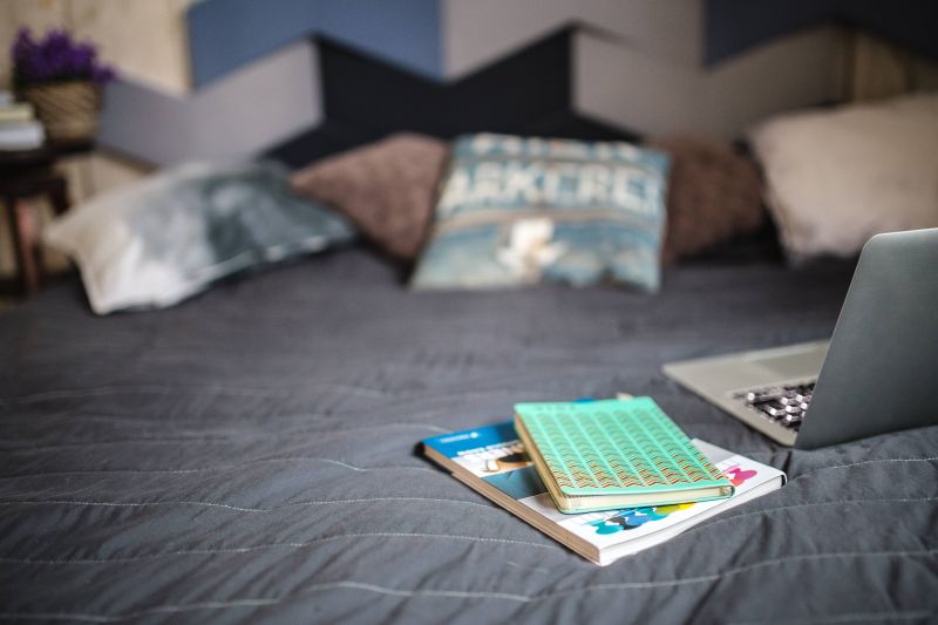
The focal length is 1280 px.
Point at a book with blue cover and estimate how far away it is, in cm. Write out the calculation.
Location: (584, 530)
Edge pixels: (426, 453), (781, 484)
Size in the image = sqrt((781 - 426)**2 + (484 - 453)**2) = 356 px
Real size ~ 26.6 cm
Distance from the camera = focal length * real size / size in the image = 1280 * 26.6 / 356 = 95.6 cm
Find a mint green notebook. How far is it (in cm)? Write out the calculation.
Location: (616, 456)
Edge pixels: (520, 433), (731, 484)
Size in the image = sqrt((731 - 520)**2 + (484 - 433)**2) = 217 px
Real size ~ 16.4 cm
Distance from the camera = focal length * real size / size in the image = 1280 * 16.4 / 217 = 96.7 cm
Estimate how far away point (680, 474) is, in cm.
94.9
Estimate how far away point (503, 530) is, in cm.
93.8
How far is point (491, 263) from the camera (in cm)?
144.4
